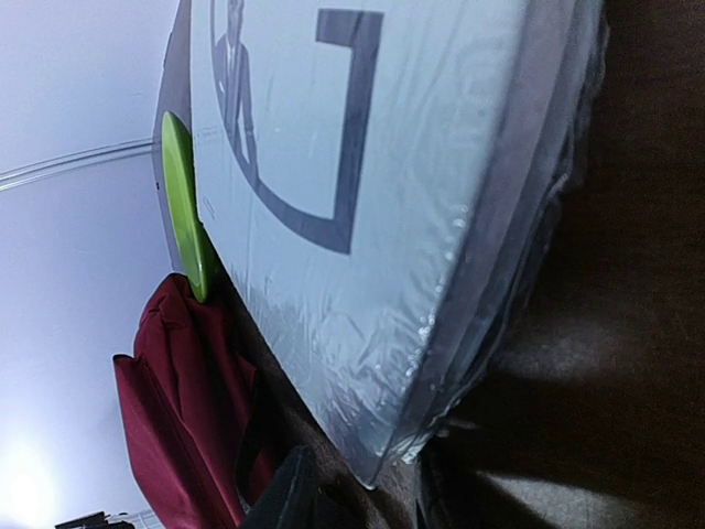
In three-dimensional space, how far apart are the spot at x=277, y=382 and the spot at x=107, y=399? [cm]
80

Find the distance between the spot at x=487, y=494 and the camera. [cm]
7

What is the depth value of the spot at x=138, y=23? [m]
0.27

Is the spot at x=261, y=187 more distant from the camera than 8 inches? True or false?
false

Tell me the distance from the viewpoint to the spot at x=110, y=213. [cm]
72

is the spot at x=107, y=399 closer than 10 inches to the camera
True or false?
false

